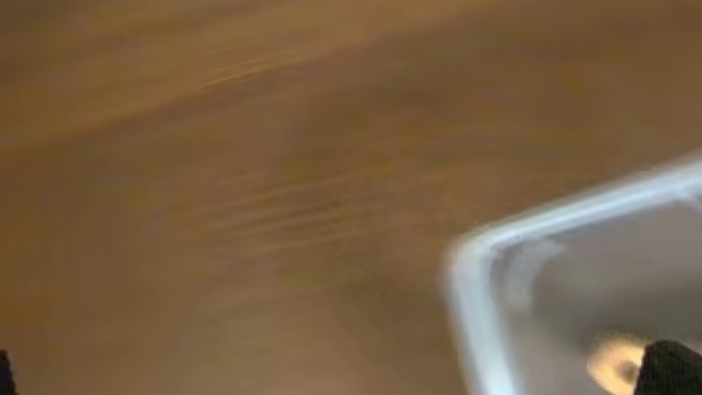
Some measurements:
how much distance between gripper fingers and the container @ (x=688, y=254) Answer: My estimate: 294mm.
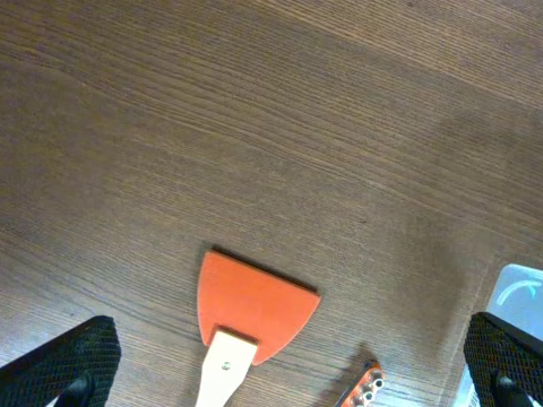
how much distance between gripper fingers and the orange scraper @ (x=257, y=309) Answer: My estimate: 205mm.
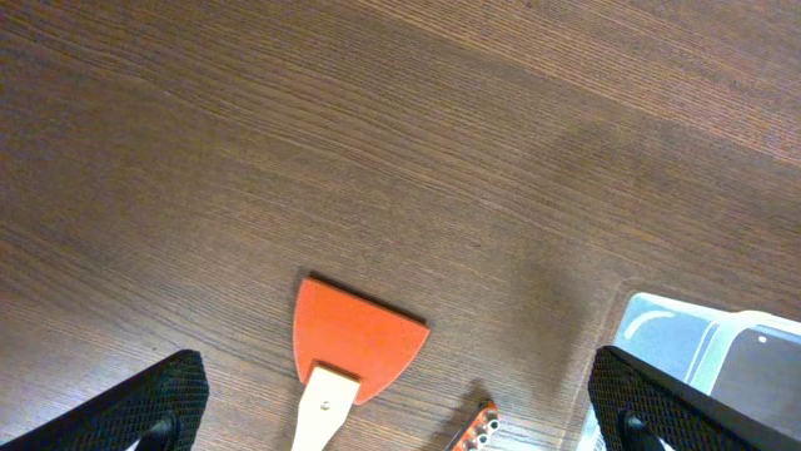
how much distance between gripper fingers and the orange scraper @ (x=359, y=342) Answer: My estimate: 205mm.
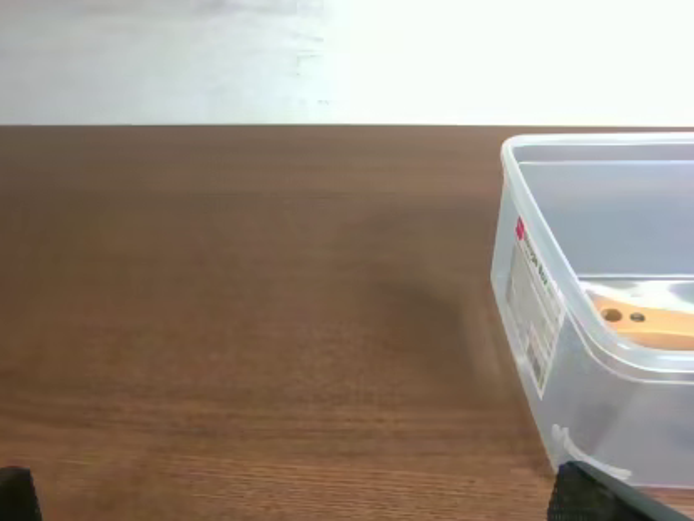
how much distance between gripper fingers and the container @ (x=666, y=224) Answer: My estimate: 349mm.
